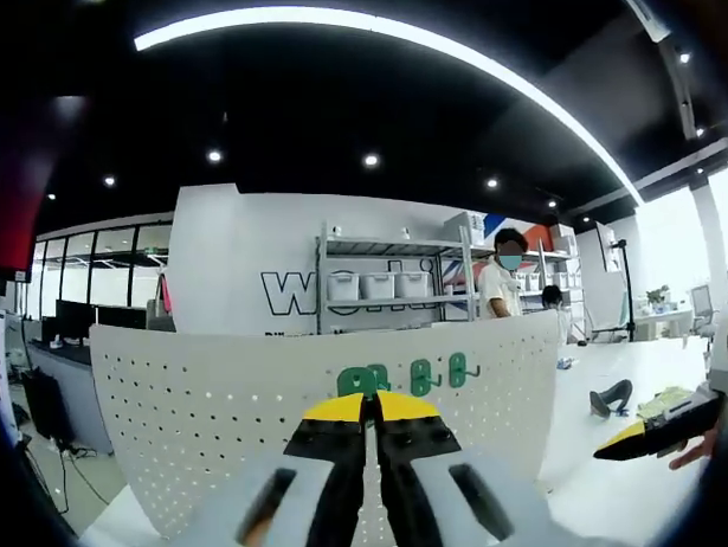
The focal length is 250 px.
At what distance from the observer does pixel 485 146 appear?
95.01 inches

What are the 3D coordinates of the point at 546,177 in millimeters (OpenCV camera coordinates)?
(2730, -1457, 2814)

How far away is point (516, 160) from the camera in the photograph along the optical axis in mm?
2575

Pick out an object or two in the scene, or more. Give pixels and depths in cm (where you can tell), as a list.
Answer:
- masked person (501, 270)
- green hook (361, 380): 14.9 cm
- white pegboard mounting plate (205, 400): 19.6 cm

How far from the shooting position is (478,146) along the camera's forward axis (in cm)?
242.9

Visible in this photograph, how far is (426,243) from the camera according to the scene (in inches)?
98.60

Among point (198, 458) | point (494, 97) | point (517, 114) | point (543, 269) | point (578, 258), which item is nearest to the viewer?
point (198, 458)

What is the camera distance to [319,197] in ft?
9.318

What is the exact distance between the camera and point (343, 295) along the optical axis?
7.131ft

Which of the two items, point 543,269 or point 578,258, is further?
point 578,258

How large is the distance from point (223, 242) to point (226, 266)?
27.2 cm

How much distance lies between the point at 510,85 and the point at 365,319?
257.7cm

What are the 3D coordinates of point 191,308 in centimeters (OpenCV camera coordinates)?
(-176.5, 35.1, 209.8)

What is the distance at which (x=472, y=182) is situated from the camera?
9.998ft

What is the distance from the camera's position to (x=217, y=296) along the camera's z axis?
223.2cm

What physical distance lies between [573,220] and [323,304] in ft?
17.425

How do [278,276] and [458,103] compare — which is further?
[278,276]

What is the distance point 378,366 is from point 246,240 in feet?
8.632
